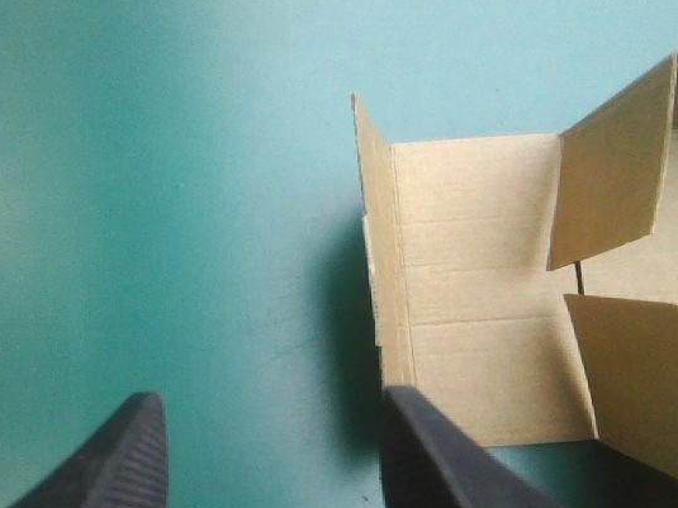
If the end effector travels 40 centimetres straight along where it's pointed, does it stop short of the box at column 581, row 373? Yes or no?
no
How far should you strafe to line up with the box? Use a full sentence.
Laterally, the box lies away from the gripper tips by 17.6 centimetres to the right.
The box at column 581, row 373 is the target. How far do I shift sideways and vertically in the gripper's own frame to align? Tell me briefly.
It's 17.6 centimetres to the right and 10.9 centimetres down.
